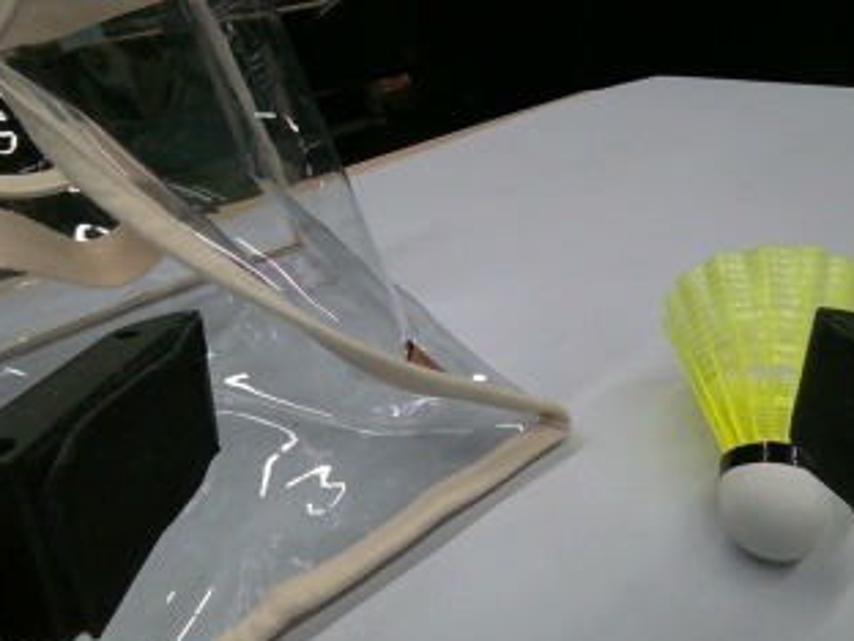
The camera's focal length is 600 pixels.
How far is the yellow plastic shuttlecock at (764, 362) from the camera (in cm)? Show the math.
Physical span ≈ 8.4 cm
Edge pixels: (731, 538), (787, 247)
Span in the image = √((787 − 731)² + (538 − 247)²) = 296 px
Distance from the camera = focal length × physical span / span in the image = 600 × 8.4 / 296 = 17.0 cm
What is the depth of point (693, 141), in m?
0.460
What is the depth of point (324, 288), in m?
0.317
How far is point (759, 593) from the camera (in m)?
0.148
